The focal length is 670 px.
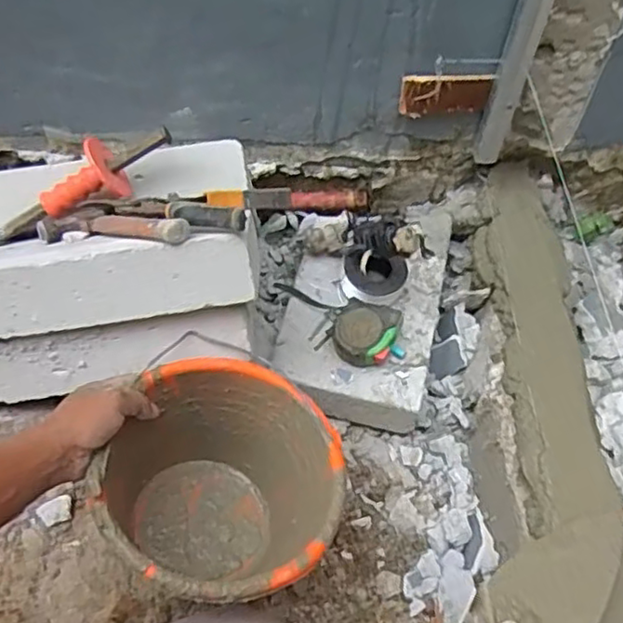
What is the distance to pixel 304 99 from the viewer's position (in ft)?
3.06

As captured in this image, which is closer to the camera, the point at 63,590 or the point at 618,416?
the point at 63,590

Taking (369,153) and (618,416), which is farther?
(369,153)

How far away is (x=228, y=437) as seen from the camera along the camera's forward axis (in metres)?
0.78

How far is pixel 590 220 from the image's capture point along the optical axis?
42.14 inches

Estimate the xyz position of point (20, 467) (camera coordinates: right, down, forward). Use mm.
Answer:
(-234, 126, 538)

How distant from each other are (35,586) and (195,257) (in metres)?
0.39

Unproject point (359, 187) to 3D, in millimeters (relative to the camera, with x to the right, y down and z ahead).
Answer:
(75, -194, 1043)

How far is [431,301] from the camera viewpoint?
915 mm

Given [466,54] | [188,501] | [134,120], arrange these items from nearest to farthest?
[188,501]
[466,54]
[134,120]

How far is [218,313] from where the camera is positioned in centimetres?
71.0

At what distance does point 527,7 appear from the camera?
0.80 meters

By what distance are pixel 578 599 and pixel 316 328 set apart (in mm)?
426

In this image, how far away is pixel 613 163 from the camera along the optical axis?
3.296ft

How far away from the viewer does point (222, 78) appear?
0.91 meters

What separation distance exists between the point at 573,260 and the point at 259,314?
0.49m

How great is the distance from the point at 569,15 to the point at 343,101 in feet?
1.00

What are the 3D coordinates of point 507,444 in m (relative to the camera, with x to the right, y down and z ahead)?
(0.235, 0.159, 0.798)

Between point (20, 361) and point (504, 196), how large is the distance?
0.71m

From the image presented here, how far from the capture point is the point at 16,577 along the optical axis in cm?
71.3

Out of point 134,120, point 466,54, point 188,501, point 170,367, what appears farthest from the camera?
point 134,120

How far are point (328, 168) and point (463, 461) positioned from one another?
1.558 feet

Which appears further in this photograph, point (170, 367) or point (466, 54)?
point (466, 54)
